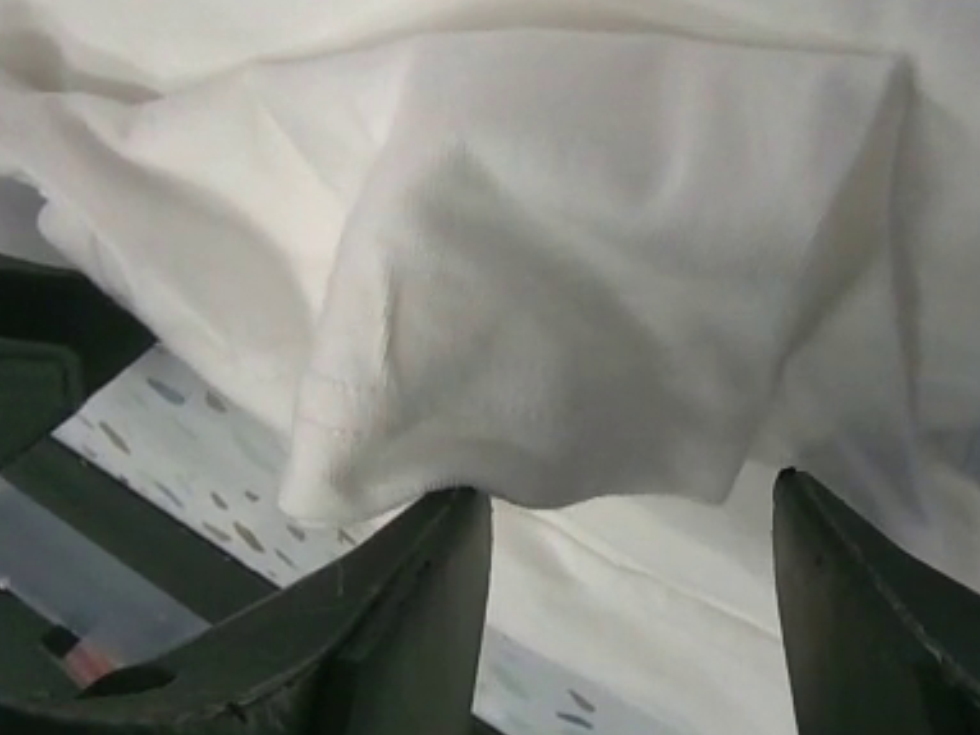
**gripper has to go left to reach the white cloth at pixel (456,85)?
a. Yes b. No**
a

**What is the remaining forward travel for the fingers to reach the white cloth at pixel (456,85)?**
1.9 centimetres

